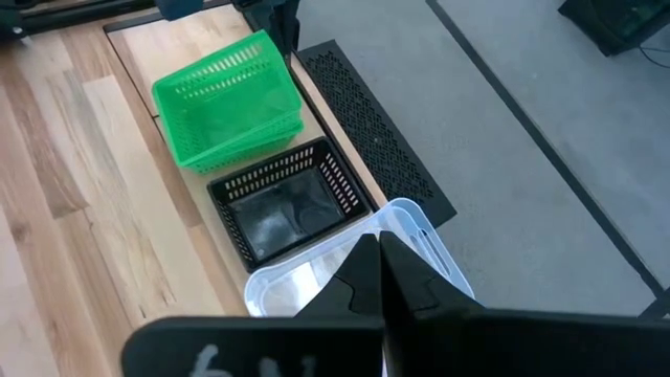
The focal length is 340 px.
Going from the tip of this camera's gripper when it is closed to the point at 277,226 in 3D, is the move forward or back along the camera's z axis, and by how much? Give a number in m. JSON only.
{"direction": "forward", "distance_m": 0.321}

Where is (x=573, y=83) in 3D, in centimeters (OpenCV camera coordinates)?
(136.6, -62.4, 196.2)

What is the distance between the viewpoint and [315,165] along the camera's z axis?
466 mm

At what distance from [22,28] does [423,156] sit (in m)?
1.382

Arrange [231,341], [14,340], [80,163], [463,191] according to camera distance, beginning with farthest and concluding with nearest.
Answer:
[463,191] > [80,163] > [14,340] > [231,341]

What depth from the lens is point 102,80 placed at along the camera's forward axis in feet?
1.625

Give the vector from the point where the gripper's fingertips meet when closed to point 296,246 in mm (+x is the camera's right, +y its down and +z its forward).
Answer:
(-62, 49, 295)

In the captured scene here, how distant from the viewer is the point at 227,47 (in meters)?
0.394

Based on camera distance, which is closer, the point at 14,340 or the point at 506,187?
the point at 14,340

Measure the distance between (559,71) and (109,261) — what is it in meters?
2.358

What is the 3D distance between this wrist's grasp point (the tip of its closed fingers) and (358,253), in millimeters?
22

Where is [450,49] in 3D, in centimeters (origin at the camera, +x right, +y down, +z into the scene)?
(61.2, -77.4, 186.2)

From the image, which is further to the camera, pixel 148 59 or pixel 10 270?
pixel 148 59

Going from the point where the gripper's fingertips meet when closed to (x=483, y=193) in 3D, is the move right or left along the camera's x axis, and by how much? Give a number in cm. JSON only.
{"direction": "right", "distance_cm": 65.4}

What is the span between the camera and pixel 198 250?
44.0cm

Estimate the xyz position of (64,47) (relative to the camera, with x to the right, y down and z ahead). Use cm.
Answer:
(-41.3, -21.3, 50.0)

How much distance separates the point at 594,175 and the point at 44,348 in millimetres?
2161

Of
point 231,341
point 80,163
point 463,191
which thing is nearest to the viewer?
point 231,341

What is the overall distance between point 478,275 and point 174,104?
4.440 ft

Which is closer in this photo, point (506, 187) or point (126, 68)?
point (126, 68)

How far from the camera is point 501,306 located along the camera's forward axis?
54.54 inches

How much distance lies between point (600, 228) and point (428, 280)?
2002 mm

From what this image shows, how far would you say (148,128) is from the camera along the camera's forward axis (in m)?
0.484

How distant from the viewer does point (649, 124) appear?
1.965 metres

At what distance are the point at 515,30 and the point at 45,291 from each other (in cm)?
241.9

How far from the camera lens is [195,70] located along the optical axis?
40.2cm

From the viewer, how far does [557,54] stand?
2026 millimetres
